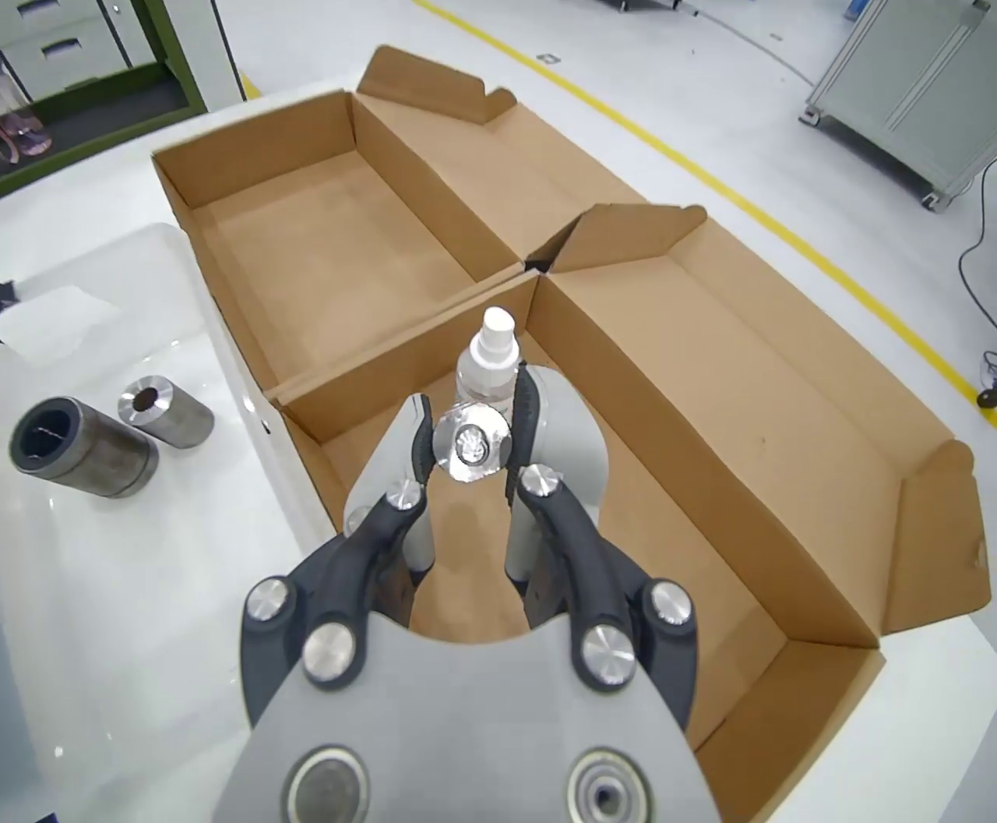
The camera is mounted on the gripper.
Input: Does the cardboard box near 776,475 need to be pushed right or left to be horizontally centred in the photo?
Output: Left.
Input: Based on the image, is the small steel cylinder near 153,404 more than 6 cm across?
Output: No.
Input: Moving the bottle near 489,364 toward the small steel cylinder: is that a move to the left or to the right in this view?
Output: Left.
